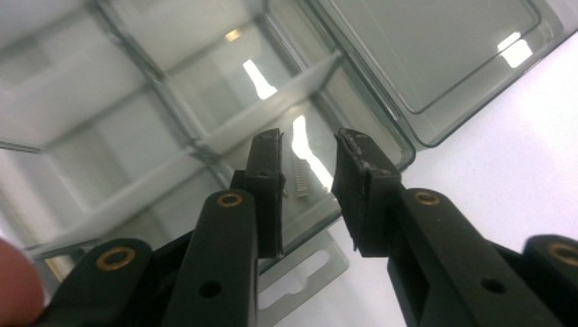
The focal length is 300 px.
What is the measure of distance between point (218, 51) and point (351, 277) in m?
0.13

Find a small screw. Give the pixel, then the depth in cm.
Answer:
(303, 176), 14.6 cm

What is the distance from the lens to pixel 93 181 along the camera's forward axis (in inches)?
5.41

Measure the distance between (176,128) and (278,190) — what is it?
0.09m

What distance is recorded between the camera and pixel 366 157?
8.4 cm

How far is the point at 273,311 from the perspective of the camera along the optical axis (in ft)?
0.46

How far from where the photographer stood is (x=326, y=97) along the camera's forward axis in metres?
0.15

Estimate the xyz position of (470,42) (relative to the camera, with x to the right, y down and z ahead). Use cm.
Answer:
(9.4, -6.2, 15.2)

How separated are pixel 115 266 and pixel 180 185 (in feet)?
0.28

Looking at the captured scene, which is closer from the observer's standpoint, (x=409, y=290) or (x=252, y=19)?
(x=409, y=290)

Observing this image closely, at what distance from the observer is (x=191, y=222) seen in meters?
0.14

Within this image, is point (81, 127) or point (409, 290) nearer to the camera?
point (409, 290)

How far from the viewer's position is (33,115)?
11.5 cm

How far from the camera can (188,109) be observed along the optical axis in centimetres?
14.4

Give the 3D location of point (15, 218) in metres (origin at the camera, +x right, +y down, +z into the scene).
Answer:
(-0.123, 0.025, 0.133)

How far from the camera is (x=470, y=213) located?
0.15 metres

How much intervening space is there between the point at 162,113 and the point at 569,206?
21.7cm

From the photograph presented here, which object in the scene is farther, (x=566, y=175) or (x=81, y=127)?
(x=566, y=175)
